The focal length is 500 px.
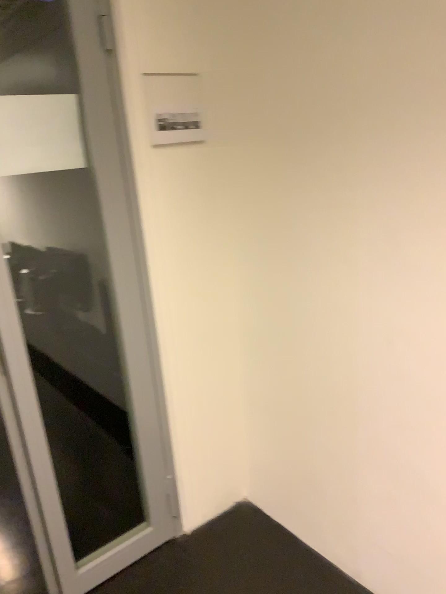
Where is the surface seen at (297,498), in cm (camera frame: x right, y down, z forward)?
(28, 78, 187)

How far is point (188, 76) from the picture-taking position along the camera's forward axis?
1601mm

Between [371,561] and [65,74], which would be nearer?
[371,561]

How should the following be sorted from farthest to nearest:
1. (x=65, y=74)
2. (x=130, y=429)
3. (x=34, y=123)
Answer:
(x=65, y=74) → (x=130, y=429) → (x=34, y=123)

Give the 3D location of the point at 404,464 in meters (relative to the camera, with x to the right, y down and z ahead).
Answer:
(0.53, 0.50, 1.44)

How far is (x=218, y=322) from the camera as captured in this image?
6.11 ft

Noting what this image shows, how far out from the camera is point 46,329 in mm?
3623

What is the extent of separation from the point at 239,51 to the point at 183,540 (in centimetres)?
179

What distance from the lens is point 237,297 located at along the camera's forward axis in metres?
1.83

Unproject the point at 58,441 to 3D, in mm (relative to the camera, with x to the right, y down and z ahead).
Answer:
(-900, 827, 2729)

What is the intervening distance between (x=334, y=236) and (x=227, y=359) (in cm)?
71

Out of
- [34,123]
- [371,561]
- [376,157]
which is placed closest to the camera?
[376,157]

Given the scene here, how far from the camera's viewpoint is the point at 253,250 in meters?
1.73

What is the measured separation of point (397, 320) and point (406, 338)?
0.06 m

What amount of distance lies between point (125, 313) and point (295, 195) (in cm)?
70

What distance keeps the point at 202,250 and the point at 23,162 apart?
0.66 metres

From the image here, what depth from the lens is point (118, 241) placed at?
5.31ft

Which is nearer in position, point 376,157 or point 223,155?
point 376,157

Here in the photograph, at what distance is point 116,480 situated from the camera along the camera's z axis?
235cm

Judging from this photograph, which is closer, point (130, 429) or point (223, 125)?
point (223, 125)

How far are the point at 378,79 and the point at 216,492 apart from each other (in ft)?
5.43

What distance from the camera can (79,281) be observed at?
280 cm

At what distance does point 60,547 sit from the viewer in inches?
65.8
